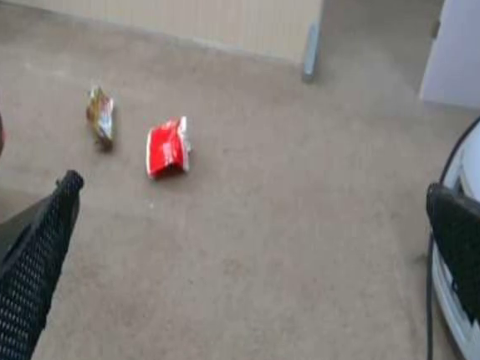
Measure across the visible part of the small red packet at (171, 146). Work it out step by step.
Real span: about 9.6 cm
Opposite edges: (146, 150), (189, 144)
Apparent span = sqrt((189 - 146)^2 + (150 - 144)^2) = 43 px
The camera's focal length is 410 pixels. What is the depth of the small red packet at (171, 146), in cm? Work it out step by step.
Distance from the camera = focal length * real span / apparent span = 410 * 9.6 / 43 = 91.5 cm
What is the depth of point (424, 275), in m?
0.743
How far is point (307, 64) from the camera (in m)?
1.350
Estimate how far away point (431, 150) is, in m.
1.112
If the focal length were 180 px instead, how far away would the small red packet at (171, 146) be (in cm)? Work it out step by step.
Distance from the camera = focal length * real span / apparent span = 180 * 9.6 / 43 = 40.2 cm
